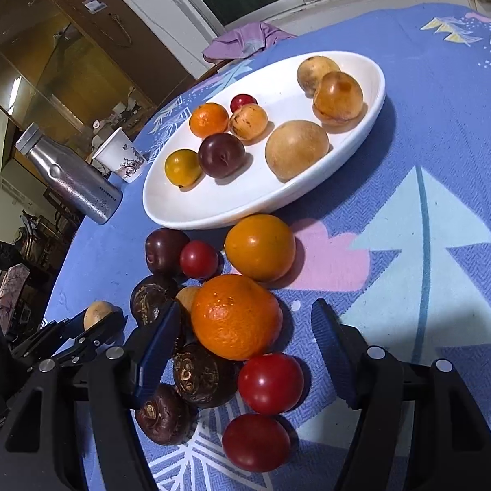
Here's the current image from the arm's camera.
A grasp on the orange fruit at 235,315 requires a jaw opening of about 4.3 centimeters.
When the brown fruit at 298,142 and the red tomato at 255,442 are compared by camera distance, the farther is the brown fruit.
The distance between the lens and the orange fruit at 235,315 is 10.5 centimeters.
